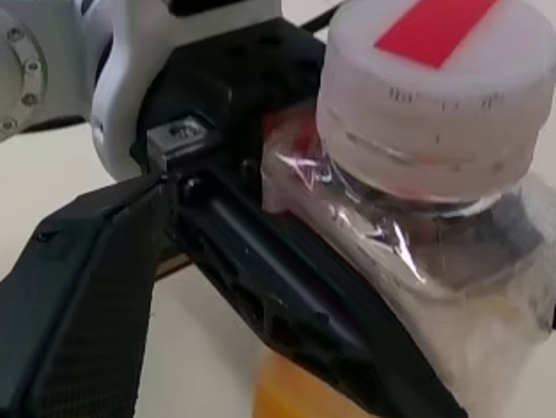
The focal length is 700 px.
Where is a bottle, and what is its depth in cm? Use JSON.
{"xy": [406, 169], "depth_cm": 11.3}
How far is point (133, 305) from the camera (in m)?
0.084
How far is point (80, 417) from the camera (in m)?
0.067
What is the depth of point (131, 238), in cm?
8.5
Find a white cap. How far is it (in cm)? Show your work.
Pixel: (445, 124)
Opposite edges: (324, 71), (550, 109)
Span in pixels = √((550 - 324)² + (109 - 71)²) = 229 px
Physical span ≈ 3.7 cm
Depth = focal length × physical span / span in pixels = 700 × 3.7 / 229 = 11.3 cm
